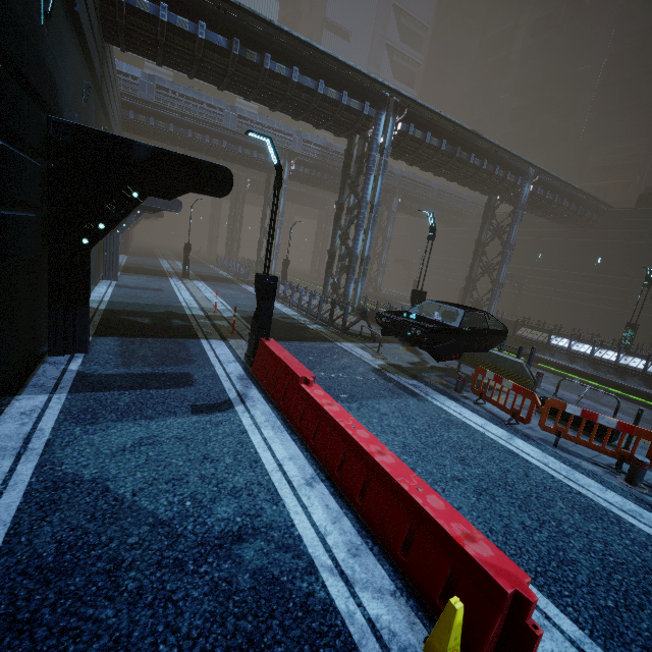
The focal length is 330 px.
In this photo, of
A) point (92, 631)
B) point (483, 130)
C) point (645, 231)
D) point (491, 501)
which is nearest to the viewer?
point (92, 631)

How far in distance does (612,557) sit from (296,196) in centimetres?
4829

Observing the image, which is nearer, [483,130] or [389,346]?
[389,346]

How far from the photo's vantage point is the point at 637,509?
5.45 metres

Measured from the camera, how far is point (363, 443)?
4.49 metres

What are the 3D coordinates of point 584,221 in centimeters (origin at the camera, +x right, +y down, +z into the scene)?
(2374, -960, 2997)

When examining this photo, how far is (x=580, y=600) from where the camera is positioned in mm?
3615

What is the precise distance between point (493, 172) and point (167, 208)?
69.3ft

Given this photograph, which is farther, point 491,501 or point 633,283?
point 633,283

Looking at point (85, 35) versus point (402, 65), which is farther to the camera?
point (402, 65)

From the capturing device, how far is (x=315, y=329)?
14.6 meters

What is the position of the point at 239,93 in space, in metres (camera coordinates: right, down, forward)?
(-4.15, -11.21, 15.70)

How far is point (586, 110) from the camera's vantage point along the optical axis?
4538cm

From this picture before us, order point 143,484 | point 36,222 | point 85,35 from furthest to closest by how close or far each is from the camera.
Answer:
point 85,35 > point 36,222 > point 143,484

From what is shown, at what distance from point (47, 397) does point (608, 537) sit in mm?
9176

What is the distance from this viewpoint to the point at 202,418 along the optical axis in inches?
233

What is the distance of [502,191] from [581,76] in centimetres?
4042

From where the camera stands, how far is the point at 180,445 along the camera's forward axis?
5059 millimetres

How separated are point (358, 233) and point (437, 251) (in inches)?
1309

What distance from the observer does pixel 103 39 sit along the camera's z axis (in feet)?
43.9

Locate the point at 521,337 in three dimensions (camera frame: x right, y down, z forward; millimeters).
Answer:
(13521, 812, 22594)

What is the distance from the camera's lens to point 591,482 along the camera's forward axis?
238 inches

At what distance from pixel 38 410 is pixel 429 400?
8.14 meters
